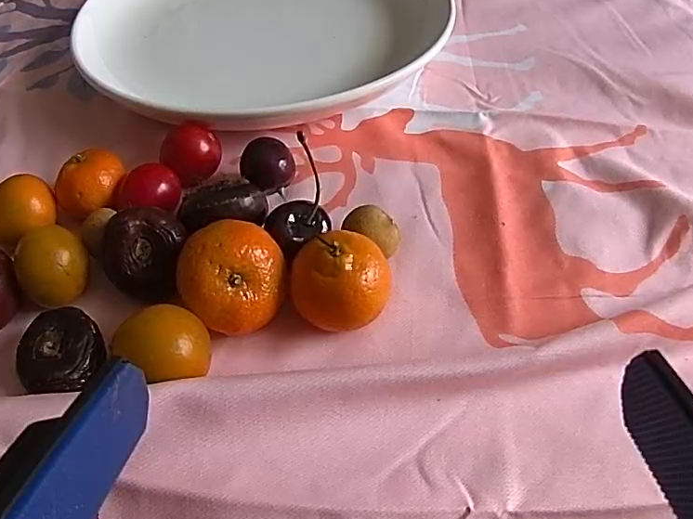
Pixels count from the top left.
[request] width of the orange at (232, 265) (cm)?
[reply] About 4.1 cm, judging by the image.
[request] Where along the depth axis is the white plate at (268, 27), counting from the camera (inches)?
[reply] About 14.9 in.
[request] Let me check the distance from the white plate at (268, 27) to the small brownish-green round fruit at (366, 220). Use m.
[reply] Best guess: 0.197 m.
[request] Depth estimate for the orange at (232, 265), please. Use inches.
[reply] It's 8.2 in away.
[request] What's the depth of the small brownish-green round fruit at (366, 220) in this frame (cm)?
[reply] Somewhere near 24.7 cm.
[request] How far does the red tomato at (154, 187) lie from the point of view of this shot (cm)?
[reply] Close to 25.1 cm.
